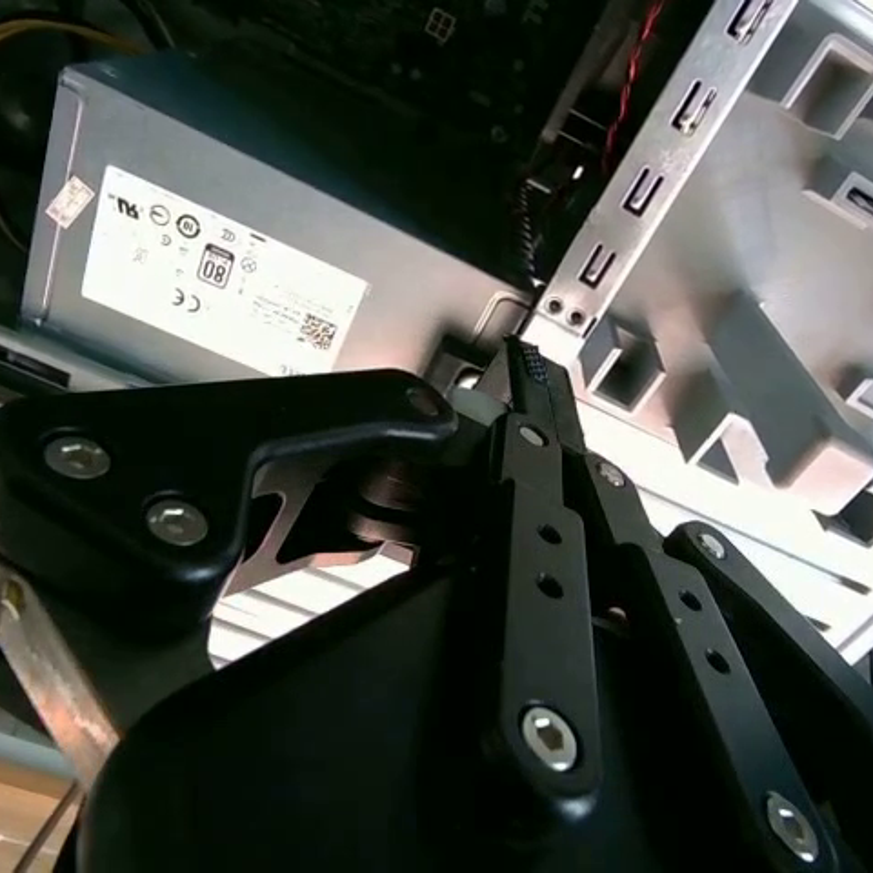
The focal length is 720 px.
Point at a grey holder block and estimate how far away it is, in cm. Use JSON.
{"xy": [821, 459], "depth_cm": 25.0}
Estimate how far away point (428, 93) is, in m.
0.31
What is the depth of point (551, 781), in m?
0.06
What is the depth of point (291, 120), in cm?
23.8
